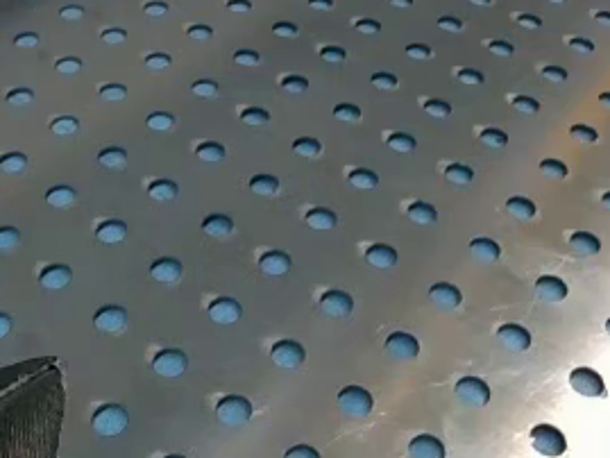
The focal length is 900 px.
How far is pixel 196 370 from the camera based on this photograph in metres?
0.21

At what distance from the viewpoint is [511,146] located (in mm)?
267

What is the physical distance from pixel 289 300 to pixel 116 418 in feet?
0.17

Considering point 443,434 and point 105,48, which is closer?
point 443,434

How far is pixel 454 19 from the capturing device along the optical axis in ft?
1.00

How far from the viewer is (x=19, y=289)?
0.22 m

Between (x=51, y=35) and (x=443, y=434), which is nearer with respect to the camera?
(x=443, y=434)

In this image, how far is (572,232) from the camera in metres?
0.25

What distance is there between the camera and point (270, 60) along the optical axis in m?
0.29

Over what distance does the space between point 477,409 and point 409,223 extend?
0.06 m

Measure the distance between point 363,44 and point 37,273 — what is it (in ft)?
0.43

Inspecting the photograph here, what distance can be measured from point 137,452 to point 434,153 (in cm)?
12.3

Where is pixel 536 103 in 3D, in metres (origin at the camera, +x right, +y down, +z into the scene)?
(0.071, -0.039, 0.279)

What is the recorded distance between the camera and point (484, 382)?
0.21m

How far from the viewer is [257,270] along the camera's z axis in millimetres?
232

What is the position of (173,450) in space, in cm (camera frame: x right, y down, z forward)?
(-2.9, 5.0, 19.9)

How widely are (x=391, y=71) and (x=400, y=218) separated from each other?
62 mm

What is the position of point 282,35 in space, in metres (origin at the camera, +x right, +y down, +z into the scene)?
(-0.007, -0.064, 0.297)

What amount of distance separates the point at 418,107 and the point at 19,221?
4.83 inches

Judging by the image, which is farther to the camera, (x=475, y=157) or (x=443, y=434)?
(x=475, y=157)

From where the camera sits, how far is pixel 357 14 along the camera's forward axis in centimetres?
30.4
